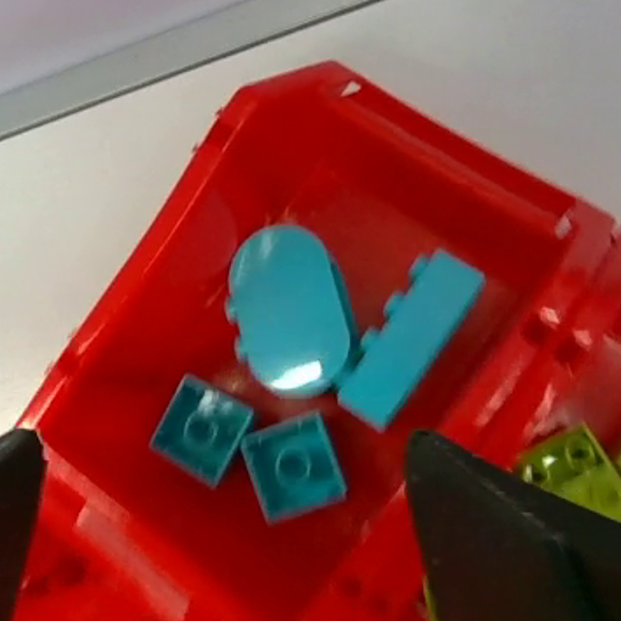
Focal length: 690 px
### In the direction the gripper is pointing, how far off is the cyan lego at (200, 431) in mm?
70 mm

